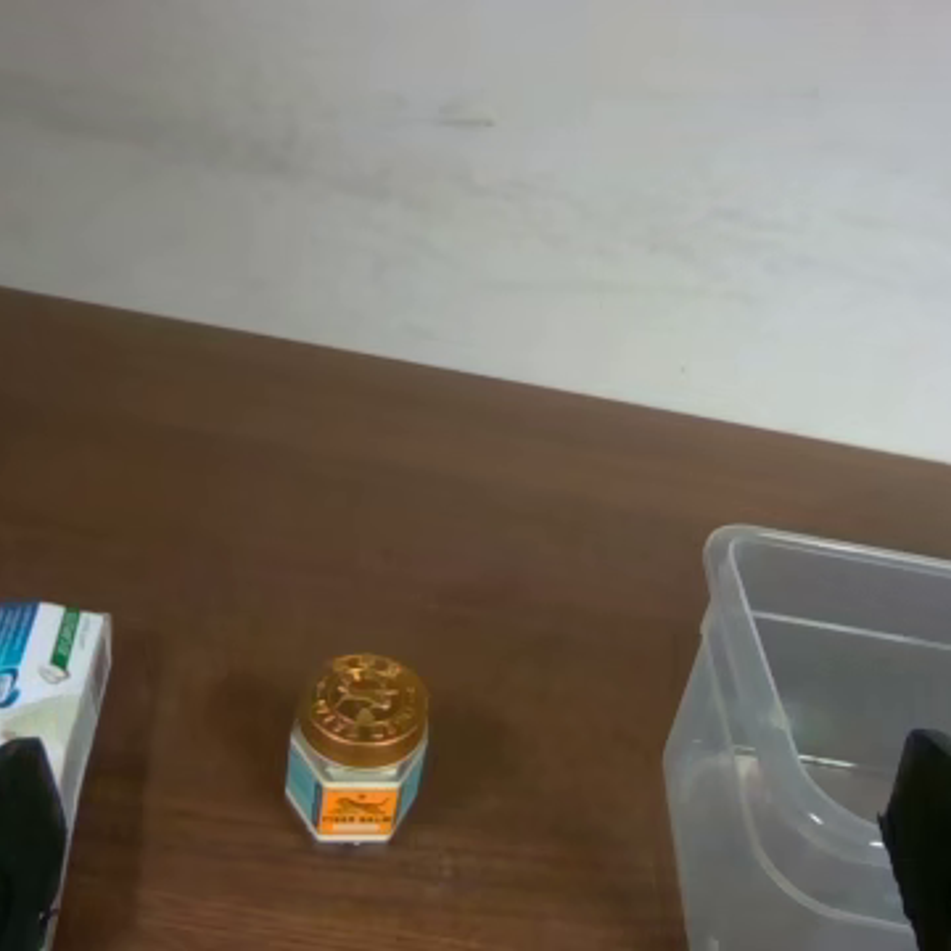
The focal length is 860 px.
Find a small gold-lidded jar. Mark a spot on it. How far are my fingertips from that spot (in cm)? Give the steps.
Where the fingertips would meet: pixel (476, 781), depth ≈ 9.5 cm
Small gold-lidded jar: pixel (360, 727), depth ≈ 25.5 cm
Ahead = object depth − fingertip depth = 25.5 − 9.5 = 16.0 cm
Right of the fingertips ≈ -3.6 cm
Down from the fingertips ≈ 4.0 cm
Straight-line distance = √(ahead² + right² + down²) = √(16.0² + (-3.6)² + 4.0²) = 16.9 cm
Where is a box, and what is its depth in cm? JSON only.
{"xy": [19, 669], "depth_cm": 27.4}
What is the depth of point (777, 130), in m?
0.539
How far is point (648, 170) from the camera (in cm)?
55.4
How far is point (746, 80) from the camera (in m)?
0.526
